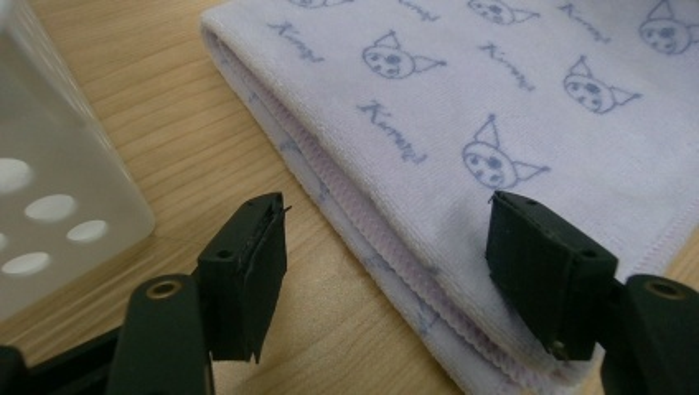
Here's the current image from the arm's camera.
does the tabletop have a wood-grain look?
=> Yes, it has a light wood-grain look.
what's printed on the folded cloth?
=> blue cartoon faces with pointy ears, plus cursive lettering
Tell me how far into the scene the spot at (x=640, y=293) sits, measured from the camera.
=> 60 millimeters
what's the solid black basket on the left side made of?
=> The basket on the left is white with holes, not solid black, and it looks like plastic.
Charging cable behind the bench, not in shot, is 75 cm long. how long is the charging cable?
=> 75 cm
